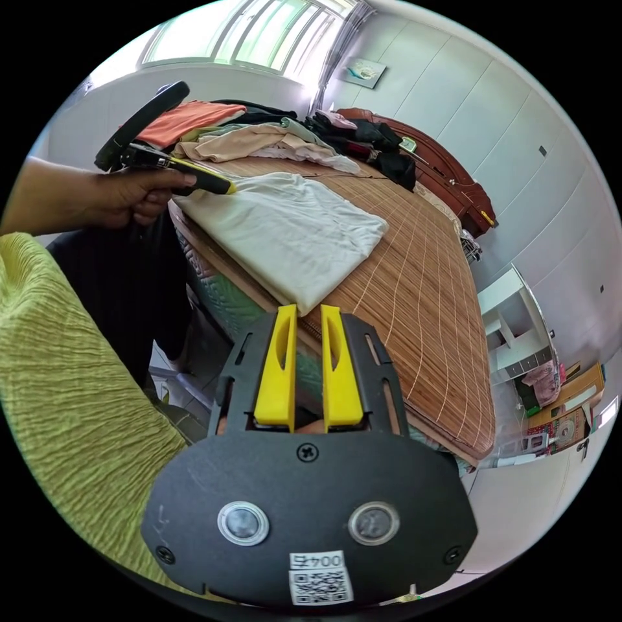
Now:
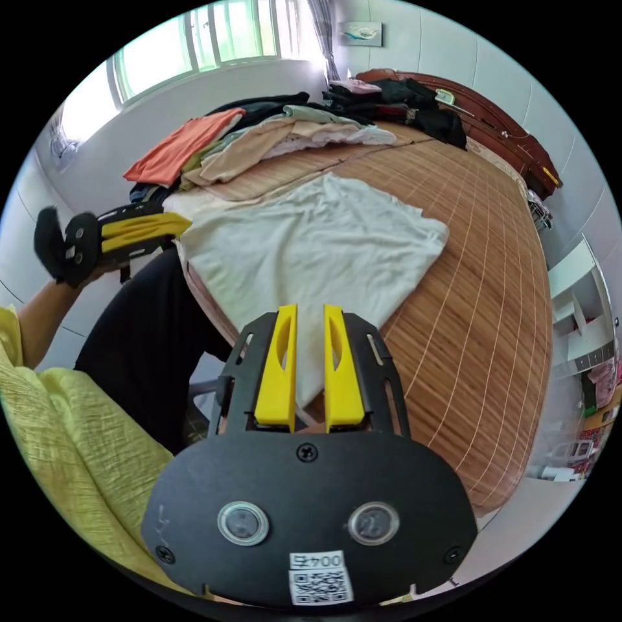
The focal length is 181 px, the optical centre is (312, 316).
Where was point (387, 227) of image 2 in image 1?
[354, 224]
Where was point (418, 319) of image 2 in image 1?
[382, 283]
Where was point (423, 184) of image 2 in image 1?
[377, 206]
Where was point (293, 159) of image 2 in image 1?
[275, 162]
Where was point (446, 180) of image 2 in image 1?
[395, 208]
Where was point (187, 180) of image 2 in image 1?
[181, 149]
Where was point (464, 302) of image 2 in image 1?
[411, 283]
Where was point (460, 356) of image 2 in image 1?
[416, 314]
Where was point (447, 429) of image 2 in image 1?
[425, 358]
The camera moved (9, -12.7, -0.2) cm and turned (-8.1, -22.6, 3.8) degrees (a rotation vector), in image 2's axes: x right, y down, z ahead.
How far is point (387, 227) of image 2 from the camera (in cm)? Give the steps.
Same point in image 1: (354, 224)
Lens distortion: too large to triangulate
Depth ≈ 32.1 cm
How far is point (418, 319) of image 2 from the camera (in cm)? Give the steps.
Same point in image 1: (382, 283)
Lens distortion: too large to triangulate
Depth ≈ 25.3 cm
